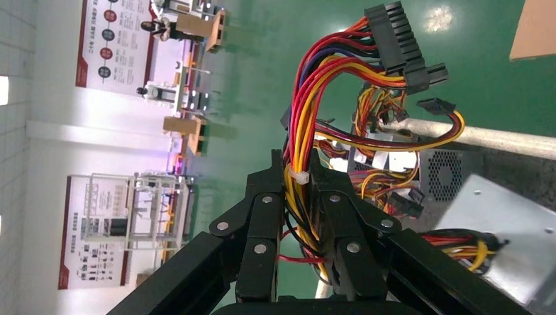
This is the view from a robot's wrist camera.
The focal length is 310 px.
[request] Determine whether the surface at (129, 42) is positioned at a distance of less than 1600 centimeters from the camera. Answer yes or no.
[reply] Yes.
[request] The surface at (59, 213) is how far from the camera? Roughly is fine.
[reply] 676 centimeters.
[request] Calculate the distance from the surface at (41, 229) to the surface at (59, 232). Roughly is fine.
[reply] 35 centimeters.
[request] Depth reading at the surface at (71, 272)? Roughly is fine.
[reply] 680 centimeters.
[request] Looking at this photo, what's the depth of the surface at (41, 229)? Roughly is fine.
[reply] 664 centimeters.
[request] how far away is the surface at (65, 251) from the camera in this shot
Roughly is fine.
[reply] 673 centimeters.
